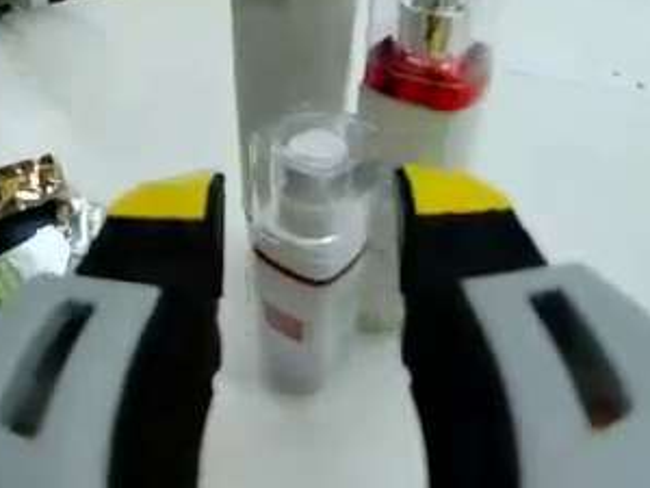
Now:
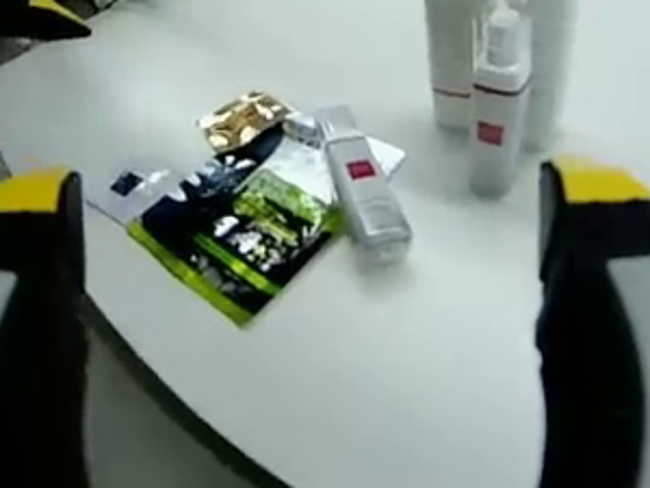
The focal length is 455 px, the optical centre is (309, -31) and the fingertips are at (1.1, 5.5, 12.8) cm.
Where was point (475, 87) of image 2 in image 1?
[257, 252]
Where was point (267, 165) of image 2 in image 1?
[12, 254]
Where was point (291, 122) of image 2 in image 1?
[69, 208]
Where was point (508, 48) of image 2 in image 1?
[315, 210]
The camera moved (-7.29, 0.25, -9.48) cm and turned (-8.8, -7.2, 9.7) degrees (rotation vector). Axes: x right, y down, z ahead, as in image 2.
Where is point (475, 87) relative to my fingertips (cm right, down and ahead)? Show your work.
Same point in image 1: (257, 252)
Lens distortion: too large to triangulate
Depth by eye ≈ 21.6 cm
Right of the camera ≈ 8.5 cm
Down from the camera ≈ 6.0 cm
Offset = (right, down, depth) − fingertips = (8.5, 6.0, 21.6) − (1.1, 5.5, 12.8) = (7.4, 0.5, 8.8) cm
Is that point where the fingertips would close? no
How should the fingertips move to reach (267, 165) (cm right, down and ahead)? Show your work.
Same point in image 1: (12, 254)
Lens distortion: too large to triangulate
Depth by eye ≈ 28.9 cm
Right of the camera ≈ -2.8 cm
Down from the camera ≈ 13.4 cm
Offset = (right, down, depth) − fingertips = (-2.8, 13.4, 28.9) − (1.1, 5.5, 12.8) = (-3.9, 7.9, 16.1) cm
Is that point where the fingertips would close? no
